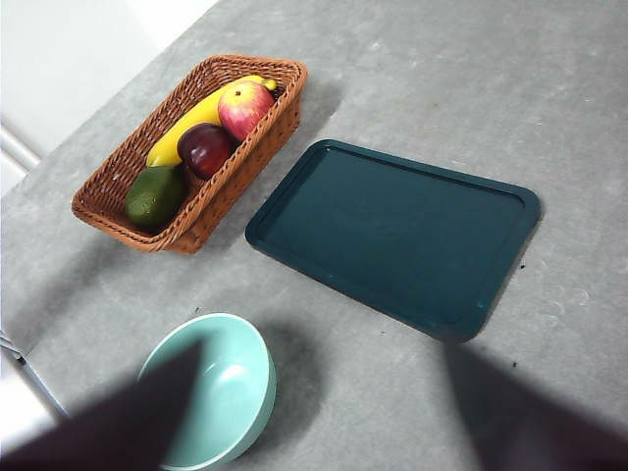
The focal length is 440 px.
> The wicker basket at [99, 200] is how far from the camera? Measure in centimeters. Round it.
54 centimeters
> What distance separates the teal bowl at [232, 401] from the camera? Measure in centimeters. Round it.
38 centimeters
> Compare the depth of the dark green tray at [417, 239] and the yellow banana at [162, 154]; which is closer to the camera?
the dark green tray
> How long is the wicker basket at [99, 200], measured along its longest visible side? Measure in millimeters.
288 millimeters
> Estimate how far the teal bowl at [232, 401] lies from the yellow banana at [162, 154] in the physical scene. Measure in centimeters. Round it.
31 centimeters
